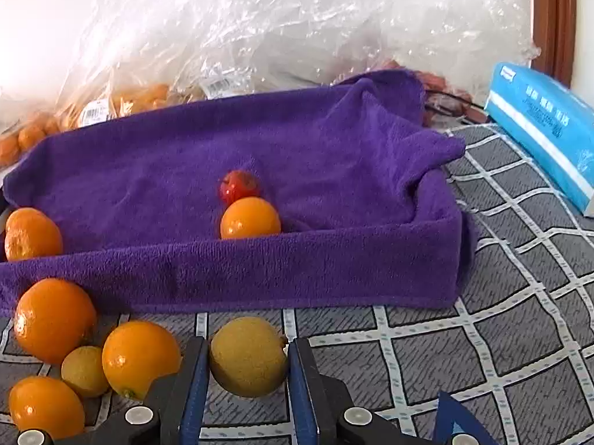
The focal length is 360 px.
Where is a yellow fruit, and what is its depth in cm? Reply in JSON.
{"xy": [249, 365], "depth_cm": 10.8}
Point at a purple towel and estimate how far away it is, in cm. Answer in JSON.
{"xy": [299, 152], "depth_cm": 27.0}
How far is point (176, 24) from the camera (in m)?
0.348
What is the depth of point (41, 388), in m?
0.124
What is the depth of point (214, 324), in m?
0.170
